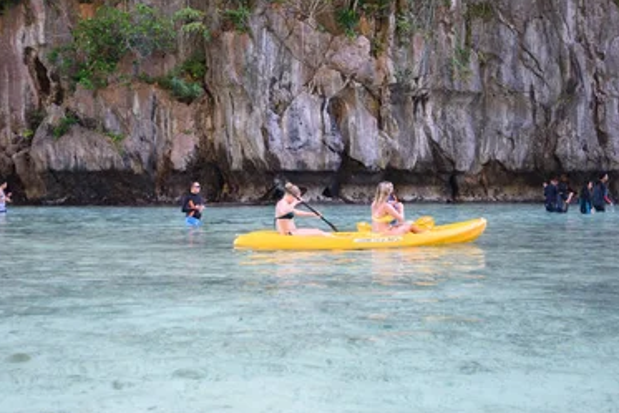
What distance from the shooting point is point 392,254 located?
9.69 metres

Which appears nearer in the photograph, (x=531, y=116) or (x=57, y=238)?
(x=57, y=238)

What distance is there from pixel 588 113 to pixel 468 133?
16.4 feet

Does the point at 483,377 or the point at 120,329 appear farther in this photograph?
the point at 120,329

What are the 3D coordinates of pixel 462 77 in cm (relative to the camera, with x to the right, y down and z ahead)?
(583, -497, 2866)

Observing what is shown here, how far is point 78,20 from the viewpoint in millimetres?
27265

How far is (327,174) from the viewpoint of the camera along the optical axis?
28088mm

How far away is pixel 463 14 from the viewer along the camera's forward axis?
2912 cm

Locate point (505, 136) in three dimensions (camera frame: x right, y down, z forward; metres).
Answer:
(7.70, -2.75, 29.60)

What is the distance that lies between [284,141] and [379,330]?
72.0ft

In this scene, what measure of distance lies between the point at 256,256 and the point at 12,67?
2102 centimetres

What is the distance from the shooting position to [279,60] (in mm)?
26928

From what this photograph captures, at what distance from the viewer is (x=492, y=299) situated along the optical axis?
6231 mm

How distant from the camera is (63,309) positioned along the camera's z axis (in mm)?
5624

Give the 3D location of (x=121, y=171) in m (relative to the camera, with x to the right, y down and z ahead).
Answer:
(-6.90, -1.28, 26.59)

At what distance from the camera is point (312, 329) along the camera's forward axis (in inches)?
195

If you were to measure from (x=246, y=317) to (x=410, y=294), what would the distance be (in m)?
1.74

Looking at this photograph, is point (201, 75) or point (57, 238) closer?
point (57, 238)

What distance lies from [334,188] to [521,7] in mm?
10296

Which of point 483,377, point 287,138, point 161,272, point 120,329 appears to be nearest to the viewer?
point 483,377

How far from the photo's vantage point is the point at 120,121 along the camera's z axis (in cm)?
2650

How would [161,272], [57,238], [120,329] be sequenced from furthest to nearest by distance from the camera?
[57,238] → [161,272] → [120,329]

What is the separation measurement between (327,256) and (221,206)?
1658 cm
